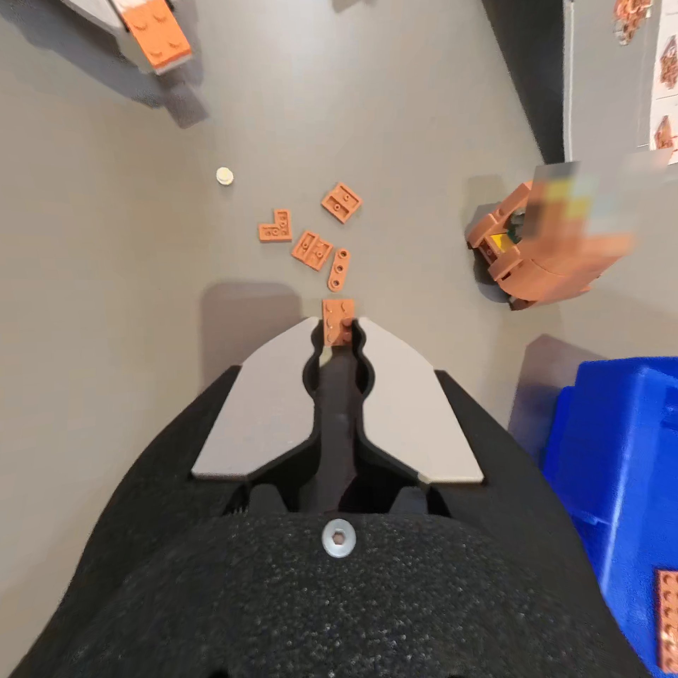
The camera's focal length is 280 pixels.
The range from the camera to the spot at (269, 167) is 15.3 cm.
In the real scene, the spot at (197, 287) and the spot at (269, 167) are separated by 7.5 cm, point to point.
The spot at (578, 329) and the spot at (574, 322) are 0.5 cm apart.
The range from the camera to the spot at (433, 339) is 15.6 cm.
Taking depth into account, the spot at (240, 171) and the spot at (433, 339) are 13.7 cm apart.
